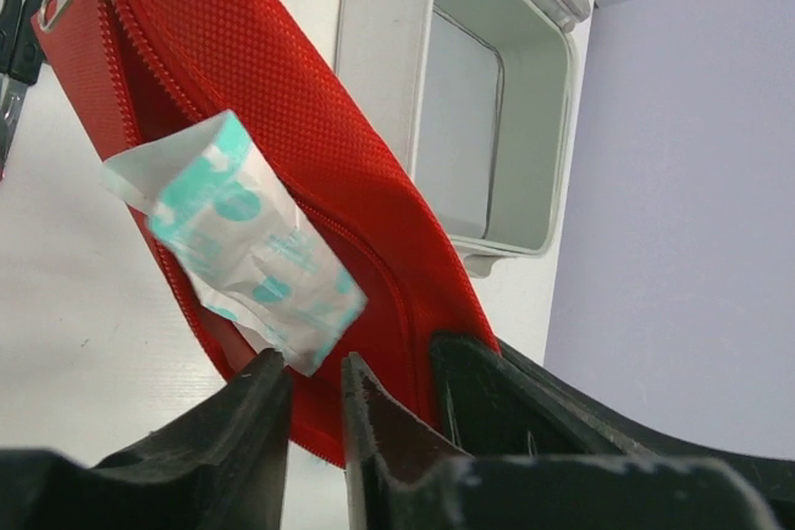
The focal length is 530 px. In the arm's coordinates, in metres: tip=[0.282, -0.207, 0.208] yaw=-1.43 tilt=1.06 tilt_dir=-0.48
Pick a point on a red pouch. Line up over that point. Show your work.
Red pouch: pixel (344, 160)
Where the gripper would land: (314, 357)
Error right in the image: about -0.015 m (measured in the arm's xy plane; from this camera angle, the point appears right of the landing spot)
Error up in the image: about 0.050 m
Image right, in the arm's axes = (cos(yaw), sin(yaw)) = (cos(-1.43), sin(-1.43)) = (0.140, -0.990)
Image up, in the arm's axes = (-sin(yaw), cos(yaw)) = (0.990, 0.140)
Move = error right * image right + error up * image up = -0.015 * (0.140, -0.990) + 0.050 * (0.990, 0.140) = (0.047, 0.022) m
New position = tip + move = (0.282, -0.207) + (0.047, 0.022) = (0.329, -0.185) m
Distance to move = sqrt(0.047^2 + 0.022^2) = 0.052 m
Lined up before the move (within 0.02 m)? 0.052 >= 0.02, so no
